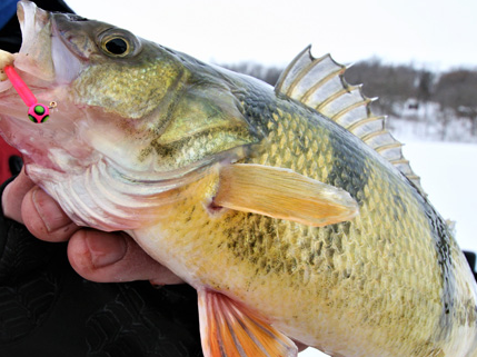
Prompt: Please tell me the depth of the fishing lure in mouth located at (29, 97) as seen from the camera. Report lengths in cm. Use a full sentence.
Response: Relative to the camera, the fishing lure in mouth located at (29, 97) sits at a depth of 16.7 centimetres.

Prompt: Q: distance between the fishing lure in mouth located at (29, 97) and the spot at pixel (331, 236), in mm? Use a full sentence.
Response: The real-world distance between the fishing lure in mouth located at (29, 97) and the spot at pixel (331, 236) is approximately 126 millimetres.

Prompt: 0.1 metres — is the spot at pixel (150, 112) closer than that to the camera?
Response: nope

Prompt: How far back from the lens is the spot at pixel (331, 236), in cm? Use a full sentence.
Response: The spot at pixel (331, 236) is at a depth of 20.8 centimetres.

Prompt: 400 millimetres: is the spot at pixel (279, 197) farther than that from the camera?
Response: nope

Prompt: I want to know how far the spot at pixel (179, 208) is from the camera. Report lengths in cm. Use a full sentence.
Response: The depth of the spot at pixel (179, 208) is 18.7 centimetres.

